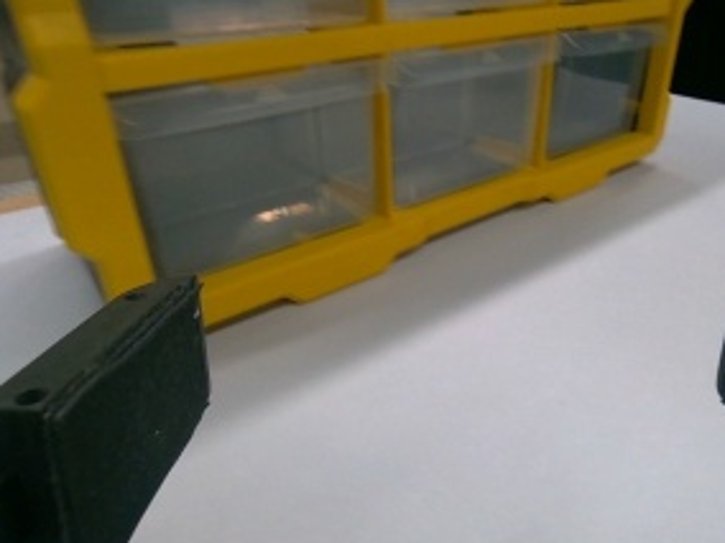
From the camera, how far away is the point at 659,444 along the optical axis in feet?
0.611

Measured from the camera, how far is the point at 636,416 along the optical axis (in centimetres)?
19.8

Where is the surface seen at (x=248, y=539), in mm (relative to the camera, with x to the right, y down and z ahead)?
(-33, 80, 169)

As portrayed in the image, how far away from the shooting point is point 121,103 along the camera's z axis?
0.645ft

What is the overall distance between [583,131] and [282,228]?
0.231 m

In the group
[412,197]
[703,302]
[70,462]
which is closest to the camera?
[70,462]

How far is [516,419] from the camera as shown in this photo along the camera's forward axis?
7.95 inches

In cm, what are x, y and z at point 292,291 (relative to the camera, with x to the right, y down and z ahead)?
(-3.2, 0.9, 26.4)

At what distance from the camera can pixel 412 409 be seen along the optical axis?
21.0 cm

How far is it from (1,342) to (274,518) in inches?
6.54

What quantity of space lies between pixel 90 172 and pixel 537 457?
0.181 m

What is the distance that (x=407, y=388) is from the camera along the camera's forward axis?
220 millimetres

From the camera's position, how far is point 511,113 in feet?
1.059

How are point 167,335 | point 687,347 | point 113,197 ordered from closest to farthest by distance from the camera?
point 167,335 → point 113,197 → point 687,347

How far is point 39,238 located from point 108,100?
196 mm

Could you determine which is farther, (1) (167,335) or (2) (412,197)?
(2) (412,197)

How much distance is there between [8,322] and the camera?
0.274 m

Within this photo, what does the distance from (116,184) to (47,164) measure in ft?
0.073

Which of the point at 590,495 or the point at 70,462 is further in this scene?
the point at 590,495

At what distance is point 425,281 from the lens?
287mm

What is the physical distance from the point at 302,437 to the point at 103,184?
0.113m

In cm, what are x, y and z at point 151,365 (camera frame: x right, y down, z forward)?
(-2.9, 1.3, 8.1)

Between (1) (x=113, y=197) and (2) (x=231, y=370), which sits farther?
(2) (x=231, y=370)
